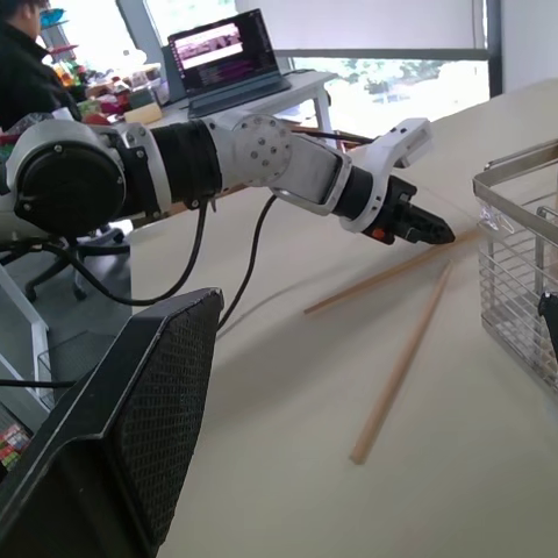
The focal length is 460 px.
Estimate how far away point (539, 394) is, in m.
0.315
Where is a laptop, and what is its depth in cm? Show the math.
Position in the image: (227, 63)
Endpoints: (181, 77), (272, 49)
Apparent size = √((272 - 181)² + (77 - 49)²) = 95 px
Physical size ≈ 30.5 cm
Distance = focal length × physical size / apparent size = 460 × 30.5 / 95 = 147.7 cm
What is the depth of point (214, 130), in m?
0.346
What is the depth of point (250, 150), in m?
0.354
